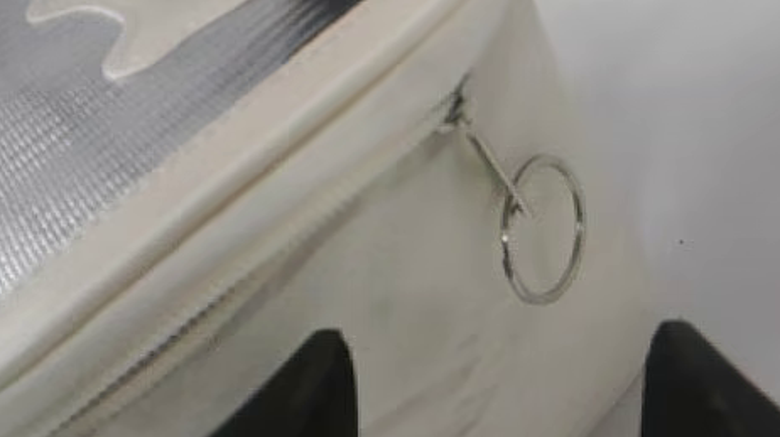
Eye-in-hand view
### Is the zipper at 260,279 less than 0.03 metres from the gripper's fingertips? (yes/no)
no

